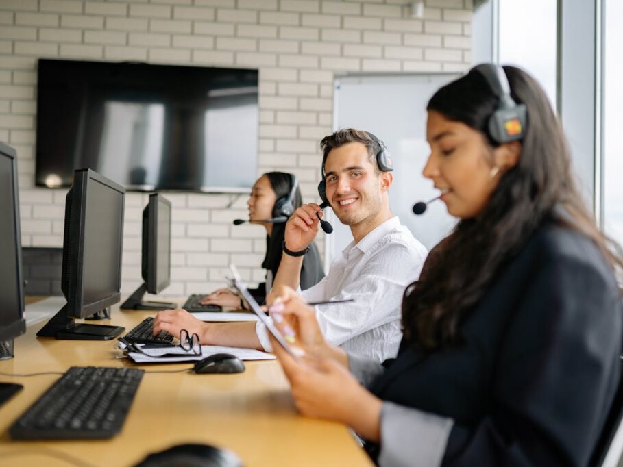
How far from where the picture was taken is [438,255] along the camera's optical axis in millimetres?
1156

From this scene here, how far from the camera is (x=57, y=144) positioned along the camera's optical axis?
3728 millimetres

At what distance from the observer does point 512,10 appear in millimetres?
3841

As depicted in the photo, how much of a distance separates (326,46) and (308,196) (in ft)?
3.40

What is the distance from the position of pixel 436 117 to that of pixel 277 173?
6.67 ft

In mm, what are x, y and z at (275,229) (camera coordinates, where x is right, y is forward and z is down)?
(-181, 2872, -22)

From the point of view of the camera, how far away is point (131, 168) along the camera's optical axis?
3774 millimetres

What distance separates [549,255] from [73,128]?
3531mm

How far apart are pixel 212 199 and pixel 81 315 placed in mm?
2319

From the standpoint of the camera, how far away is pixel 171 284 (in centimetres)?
382

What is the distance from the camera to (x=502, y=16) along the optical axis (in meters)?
4.03

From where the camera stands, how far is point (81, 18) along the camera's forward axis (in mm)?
3768

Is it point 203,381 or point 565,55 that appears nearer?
point 203,381

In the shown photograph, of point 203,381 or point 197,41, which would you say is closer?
point 203,381

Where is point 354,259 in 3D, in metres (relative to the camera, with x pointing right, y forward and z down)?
(0.14, 1.91, 0.09)

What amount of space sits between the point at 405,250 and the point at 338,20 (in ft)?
9.00

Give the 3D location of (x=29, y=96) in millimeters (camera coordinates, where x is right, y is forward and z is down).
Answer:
(-1835, 3746, -893)

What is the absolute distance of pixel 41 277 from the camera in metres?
3.73

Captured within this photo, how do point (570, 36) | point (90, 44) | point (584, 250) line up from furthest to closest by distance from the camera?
point (90, 44) > point (570, 36) > point (584, 250)

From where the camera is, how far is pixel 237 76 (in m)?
3.84

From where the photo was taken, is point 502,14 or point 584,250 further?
point 502,14

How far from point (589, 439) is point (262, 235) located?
10.3ft

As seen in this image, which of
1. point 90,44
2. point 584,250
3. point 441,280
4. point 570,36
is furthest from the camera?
point 90,44
